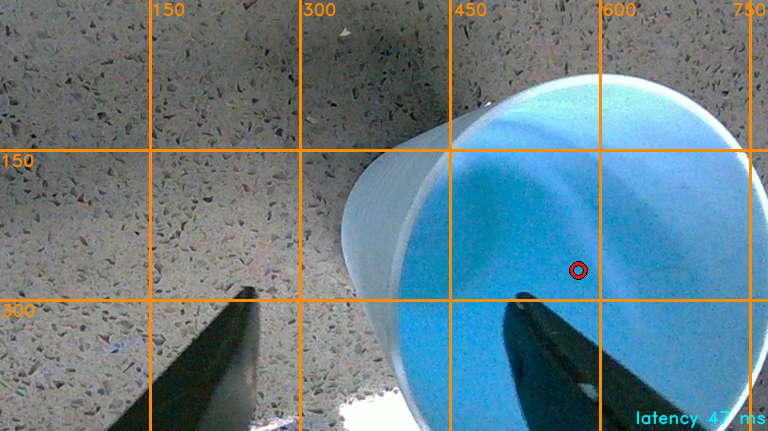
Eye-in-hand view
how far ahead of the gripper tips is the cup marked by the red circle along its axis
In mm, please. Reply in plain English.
35 millimeters along the approach axis.
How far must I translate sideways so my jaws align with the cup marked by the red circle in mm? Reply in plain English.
My estimate is 56 millimeters right.
